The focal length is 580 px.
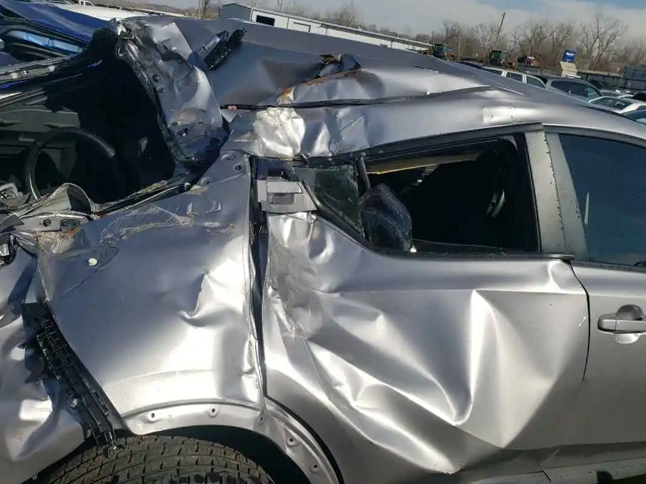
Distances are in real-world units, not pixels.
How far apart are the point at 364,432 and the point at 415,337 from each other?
34 cm

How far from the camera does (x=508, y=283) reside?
2.02m

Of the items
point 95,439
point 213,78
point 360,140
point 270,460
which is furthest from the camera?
point 213,78

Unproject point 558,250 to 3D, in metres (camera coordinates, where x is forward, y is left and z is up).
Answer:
(2.15, -0.85, -0.03)

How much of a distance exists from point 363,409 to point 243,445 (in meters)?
0.39

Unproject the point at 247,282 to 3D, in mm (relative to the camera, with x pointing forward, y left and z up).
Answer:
(1765, 230, -123)

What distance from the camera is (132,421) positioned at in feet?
4.99

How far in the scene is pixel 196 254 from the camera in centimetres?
175

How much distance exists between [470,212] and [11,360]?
180 cm

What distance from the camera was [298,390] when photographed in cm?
171

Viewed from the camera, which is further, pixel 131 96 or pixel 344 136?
pixel 131 96

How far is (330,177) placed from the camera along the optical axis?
2.11 meters

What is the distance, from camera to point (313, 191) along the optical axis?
199 cm

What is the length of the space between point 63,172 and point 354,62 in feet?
6.74

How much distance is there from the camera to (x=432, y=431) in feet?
6.23

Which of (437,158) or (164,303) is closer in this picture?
(164,303)

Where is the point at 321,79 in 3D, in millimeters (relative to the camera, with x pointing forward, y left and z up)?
(2396, 7, 667)

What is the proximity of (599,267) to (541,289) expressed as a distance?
12.8 inches

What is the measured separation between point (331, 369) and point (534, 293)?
77 centimetres

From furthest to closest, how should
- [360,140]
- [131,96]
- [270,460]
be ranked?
[131,96] → [360,140] → [270,460]

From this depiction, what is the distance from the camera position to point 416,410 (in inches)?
73.5

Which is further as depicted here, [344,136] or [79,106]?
[79,106]

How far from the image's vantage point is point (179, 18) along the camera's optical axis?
3086 mm
